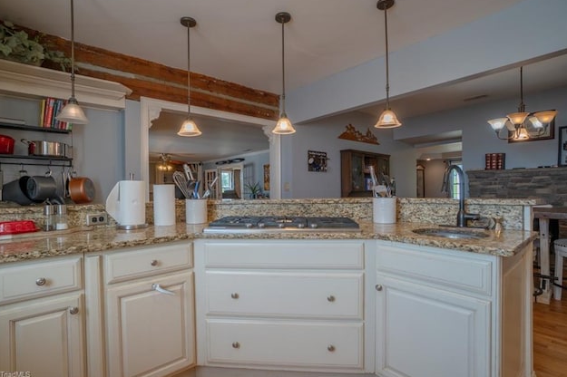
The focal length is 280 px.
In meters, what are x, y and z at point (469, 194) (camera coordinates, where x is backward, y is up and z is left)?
(-4.92, -0.10, -3.21)

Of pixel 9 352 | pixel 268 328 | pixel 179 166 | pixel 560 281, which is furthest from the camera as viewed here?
pixel 179 166

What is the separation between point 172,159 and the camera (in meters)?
9.59

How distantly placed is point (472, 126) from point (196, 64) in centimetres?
450

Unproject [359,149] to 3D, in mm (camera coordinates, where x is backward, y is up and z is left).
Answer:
(-5217, 708, -1399)

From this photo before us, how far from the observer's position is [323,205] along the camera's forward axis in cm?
212

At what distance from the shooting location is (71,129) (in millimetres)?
2470

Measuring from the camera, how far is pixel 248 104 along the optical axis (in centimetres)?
377

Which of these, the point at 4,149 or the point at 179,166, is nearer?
the point at 4,149

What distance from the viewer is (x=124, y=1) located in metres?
2.00

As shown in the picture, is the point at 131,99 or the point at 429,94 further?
the point at 429,94

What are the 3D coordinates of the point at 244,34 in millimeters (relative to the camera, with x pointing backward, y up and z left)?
(-2466, 1341, 340)

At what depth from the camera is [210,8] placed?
2.09m

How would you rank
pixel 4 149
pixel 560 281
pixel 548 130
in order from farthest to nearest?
pixel 548 130 > pixel 560 281 > pixel 4 149

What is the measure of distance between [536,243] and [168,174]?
1137 centimetres

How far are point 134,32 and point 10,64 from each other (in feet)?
3.01

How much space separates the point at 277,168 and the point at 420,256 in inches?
113

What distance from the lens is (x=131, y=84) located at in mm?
2859

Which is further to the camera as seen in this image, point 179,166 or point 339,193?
point 179,166

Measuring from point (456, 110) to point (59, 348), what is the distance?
586 cm

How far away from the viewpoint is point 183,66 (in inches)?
122

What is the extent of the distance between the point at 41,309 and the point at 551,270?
479cm

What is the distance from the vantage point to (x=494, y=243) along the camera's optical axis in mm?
1214
